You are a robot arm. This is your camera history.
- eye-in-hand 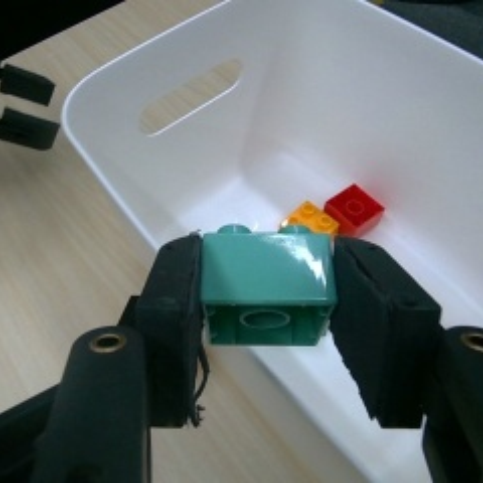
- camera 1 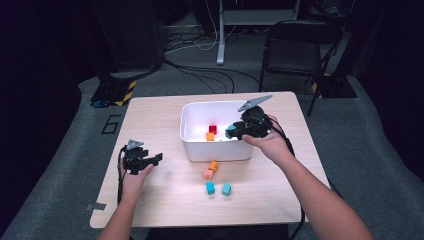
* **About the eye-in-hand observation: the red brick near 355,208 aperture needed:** 0.034 metres
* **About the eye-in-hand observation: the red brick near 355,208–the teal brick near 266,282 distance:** 0.244 metres
